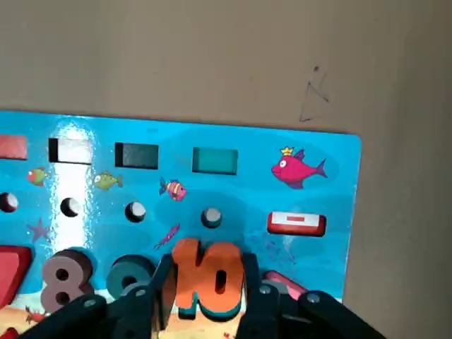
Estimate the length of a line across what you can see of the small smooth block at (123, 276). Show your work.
Physical size ≈ 2.8 cm
Opposite edges: (107, 284), (151, 263)
Apparent size = √((151 - 107)² + (284 - 263)²) = 49 px
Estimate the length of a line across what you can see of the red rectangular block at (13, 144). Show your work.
Physical size ≈ 1.3 cm
Opposite edges: (13, 135), (13, 158)
Apparent size = 158 - 135 = 23 px
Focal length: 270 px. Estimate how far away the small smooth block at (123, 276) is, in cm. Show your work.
Distance from the camera = focal length × physical size / apparent size = 270 × 2.8 / 49 = 15.4 cm
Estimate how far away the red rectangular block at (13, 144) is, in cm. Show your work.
Distance from the camera = focal length × physical size / apparent size = 270 × 1.3 / 23 = 15.3 cm
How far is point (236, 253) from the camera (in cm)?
14.4
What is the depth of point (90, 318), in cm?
9.7
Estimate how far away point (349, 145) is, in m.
0.154
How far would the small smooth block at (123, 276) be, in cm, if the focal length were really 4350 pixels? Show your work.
Distance from the camera = focal length × physical size / apparent size = 4350 × 2.8 / 49 = 248.6 cm
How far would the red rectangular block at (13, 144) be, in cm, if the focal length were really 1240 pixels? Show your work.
Distance from the camera = focal length × physical size / apparent size = 1240 × 1.3 / 23 = 70.1 cm
